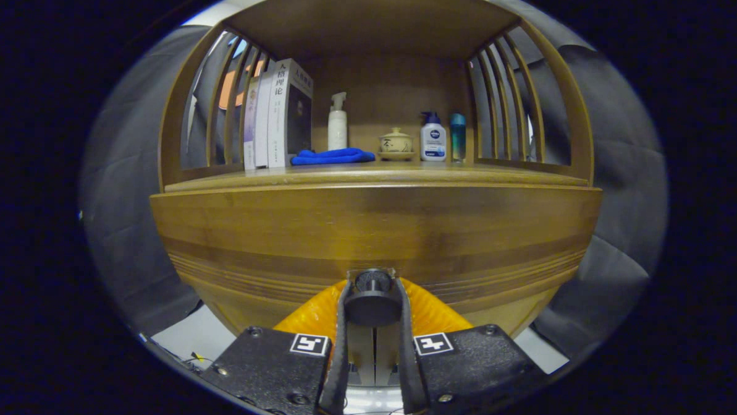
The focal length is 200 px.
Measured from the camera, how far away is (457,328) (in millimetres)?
72

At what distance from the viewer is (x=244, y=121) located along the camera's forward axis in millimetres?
323

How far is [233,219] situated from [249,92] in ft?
1.22

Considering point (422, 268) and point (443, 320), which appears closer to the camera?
point (443, 320)

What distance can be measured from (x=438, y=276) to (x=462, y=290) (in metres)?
0.03

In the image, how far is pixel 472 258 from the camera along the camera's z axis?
0.14 meters

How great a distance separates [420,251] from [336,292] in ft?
0.23

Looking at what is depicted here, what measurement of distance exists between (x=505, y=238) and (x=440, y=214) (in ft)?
0.23

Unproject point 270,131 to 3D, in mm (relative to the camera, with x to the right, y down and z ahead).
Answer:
(-196, -171, 333)

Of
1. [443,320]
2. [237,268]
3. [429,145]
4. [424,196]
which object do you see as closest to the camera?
[443,320]

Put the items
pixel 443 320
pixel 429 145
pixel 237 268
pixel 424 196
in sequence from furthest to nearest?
pixel 429 145
pixel 237 268
pixel 424 196
pixel 443 320

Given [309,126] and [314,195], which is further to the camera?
[309,126]

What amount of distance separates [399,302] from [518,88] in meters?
0.44

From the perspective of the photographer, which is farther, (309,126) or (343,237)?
(309,126)

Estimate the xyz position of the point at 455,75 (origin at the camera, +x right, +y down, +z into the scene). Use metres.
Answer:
(0.265, -0.471, 0.435)

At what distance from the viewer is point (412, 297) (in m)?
0.12

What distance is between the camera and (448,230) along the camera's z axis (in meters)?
0.14

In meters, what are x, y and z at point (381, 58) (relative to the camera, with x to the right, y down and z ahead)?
(0.032, -0.512, 0.428)

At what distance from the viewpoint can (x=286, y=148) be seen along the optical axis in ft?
1.16

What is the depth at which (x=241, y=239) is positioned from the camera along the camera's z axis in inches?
5.94

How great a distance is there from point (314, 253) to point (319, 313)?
0.199 feet

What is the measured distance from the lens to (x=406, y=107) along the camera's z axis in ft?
1.57

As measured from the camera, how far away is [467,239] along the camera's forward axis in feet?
0.46
